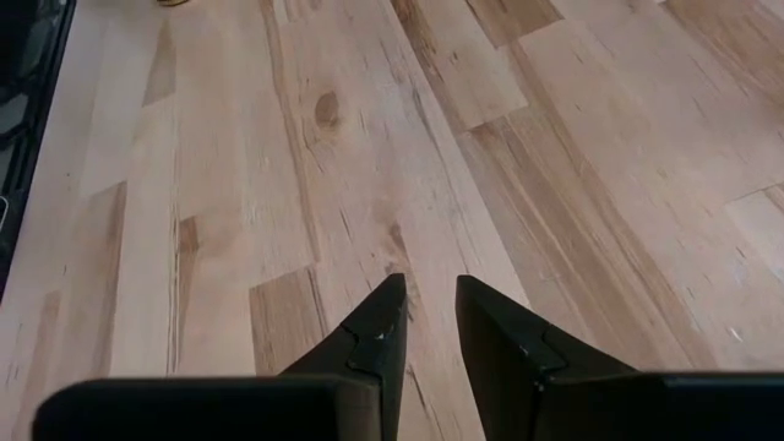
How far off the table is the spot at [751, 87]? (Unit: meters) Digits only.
0.000
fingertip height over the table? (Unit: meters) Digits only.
0.073
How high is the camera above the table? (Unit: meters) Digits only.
0.178
